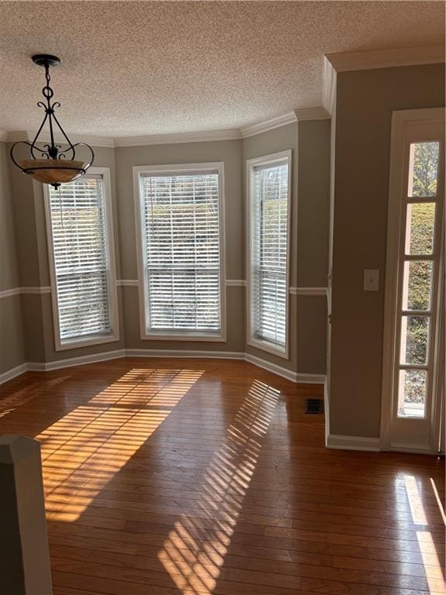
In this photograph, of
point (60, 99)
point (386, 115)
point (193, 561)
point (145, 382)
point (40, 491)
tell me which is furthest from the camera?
point (145, 382)

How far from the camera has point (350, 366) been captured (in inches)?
118

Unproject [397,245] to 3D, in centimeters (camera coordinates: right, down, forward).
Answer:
(114, -34, 279)

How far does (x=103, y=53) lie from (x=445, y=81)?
6.79 ft

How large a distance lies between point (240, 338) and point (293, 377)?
91 centimetres

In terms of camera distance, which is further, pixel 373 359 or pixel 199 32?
pixel 373 359

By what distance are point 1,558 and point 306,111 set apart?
12.6ft

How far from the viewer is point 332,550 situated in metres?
2.11

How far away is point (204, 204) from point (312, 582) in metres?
3.85

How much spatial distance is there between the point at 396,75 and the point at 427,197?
777mm

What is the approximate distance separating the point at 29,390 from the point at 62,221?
6.11 ft

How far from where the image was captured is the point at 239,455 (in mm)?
2992

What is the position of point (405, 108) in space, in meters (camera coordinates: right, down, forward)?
(1.14, -1.18, 2.68)

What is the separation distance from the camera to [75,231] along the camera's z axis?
193 inches

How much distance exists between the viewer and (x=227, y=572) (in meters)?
1.98

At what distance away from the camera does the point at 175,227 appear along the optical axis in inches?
198

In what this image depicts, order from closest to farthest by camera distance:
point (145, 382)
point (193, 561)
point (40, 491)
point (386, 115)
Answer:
point (40, 491) < point (193, 561) < point (386, 115) < point (145, 382)

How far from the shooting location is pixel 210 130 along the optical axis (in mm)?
4629

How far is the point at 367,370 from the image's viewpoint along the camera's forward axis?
2959 mm

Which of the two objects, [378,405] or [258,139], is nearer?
[378,405]

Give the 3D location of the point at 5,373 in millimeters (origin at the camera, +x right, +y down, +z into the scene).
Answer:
(-2329, 807, 4582)

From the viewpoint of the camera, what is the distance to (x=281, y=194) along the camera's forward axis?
171 inches

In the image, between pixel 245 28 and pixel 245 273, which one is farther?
pixel 245 273
